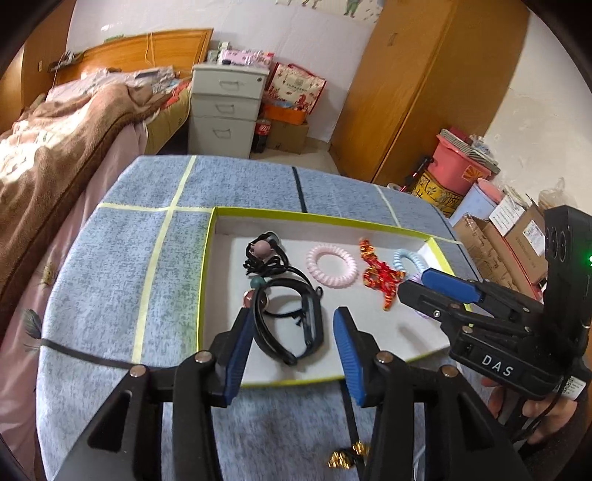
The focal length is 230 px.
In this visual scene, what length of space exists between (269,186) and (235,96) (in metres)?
1.019

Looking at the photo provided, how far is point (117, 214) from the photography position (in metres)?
0.195

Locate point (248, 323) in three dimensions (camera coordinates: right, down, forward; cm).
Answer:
(-2.1, 3.2, 10.3)

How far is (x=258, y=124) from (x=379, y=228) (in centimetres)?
129.4

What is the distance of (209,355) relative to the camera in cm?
7.5

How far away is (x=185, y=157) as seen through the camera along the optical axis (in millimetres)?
292

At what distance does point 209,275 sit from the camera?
0.178 metres

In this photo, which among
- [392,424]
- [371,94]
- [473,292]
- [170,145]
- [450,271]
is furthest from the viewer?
[170,145]

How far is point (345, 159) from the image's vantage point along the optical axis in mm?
1384

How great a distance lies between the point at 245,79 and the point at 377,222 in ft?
3.525

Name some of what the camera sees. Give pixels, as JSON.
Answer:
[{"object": "black band", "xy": [309, 326]}, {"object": "pink coil ring", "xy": [332, 265]}]

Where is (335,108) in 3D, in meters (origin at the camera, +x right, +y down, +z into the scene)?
(0.327, -1.116, 1.459)

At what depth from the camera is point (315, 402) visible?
141mm

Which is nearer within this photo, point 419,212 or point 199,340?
point 199,340

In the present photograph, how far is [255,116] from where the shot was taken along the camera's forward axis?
3.514 feet

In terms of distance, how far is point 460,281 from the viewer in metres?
0.155

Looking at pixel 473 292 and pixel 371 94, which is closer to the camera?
pixel 473 292

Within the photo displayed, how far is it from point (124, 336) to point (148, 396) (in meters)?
0.107
